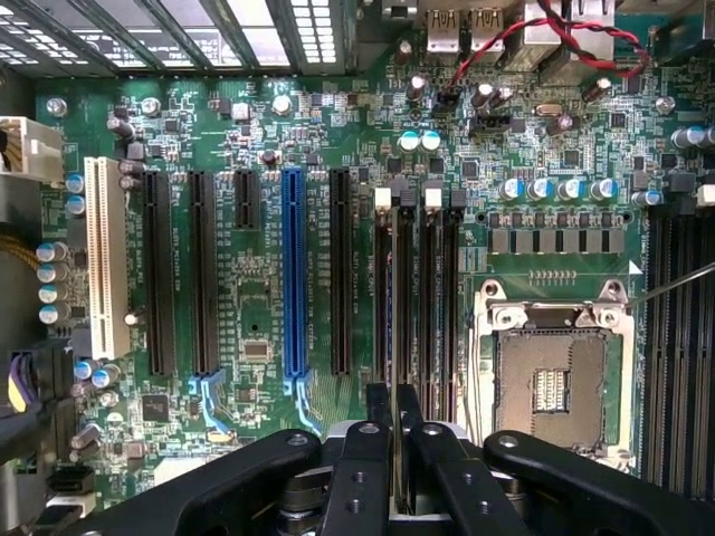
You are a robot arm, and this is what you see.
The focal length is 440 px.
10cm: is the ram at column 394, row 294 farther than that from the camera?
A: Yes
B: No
A: Yes
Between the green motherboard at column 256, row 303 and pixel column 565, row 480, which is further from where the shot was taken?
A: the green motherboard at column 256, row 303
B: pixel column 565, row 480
A: the green motherboard at column 256, row 303
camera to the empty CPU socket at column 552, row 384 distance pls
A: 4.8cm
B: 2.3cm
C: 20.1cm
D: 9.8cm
C: 20.1cm
